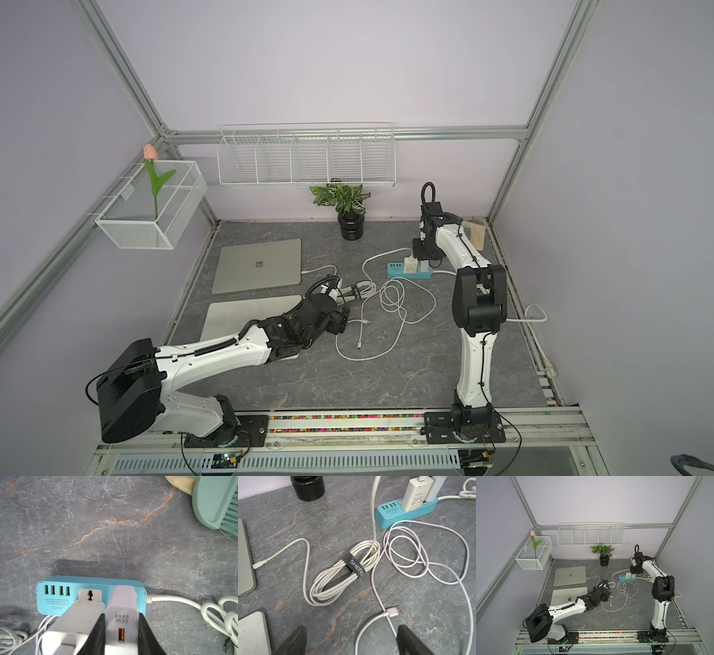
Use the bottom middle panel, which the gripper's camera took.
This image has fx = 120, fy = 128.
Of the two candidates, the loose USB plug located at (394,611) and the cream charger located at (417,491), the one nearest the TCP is the loose USB plug.
